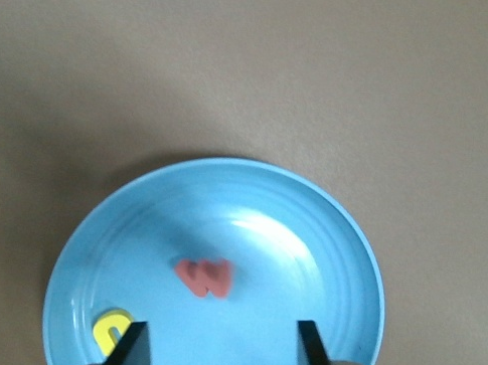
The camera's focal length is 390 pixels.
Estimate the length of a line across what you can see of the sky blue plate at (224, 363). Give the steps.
Actual span ~ 19.0 cm
Opposite edges: (46, 296), (382, 296)
Apparent span = 382 - 46 = 336 px
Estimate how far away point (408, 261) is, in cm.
25.8
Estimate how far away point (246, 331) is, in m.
0.246
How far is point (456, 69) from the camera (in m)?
0.242
